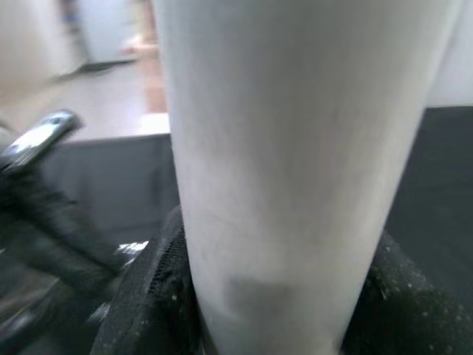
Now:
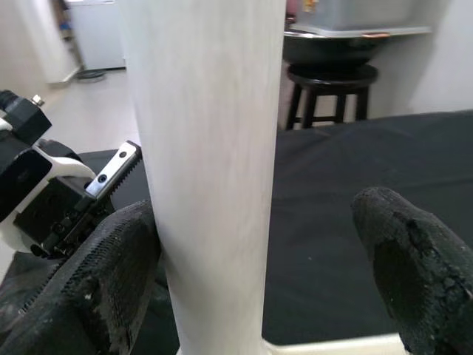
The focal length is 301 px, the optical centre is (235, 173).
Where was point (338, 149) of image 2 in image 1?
hidden
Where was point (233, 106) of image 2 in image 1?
moved
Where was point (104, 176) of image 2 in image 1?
moved
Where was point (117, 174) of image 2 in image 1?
moved
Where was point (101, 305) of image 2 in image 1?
on the gripper
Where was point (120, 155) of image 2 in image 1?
moved
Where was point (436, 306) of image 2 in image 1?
on the gripper
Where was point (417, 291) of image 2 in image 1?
on the gripper
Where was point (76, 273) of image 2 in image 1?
on the gripper
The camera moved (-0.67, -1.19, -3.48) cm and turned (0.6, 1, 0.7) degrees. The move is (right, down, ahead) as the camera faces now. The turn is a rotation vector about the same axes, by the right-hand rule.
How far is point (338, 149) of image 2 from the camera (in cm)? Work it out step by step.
Match in image 1: hidden, so can't triangulate
Depth ~ 48.1 cm
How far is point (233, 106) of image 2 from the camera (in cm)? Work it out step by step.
Match in image 1: it moved, so can't triangulate
Depth ~ 6.4 cm
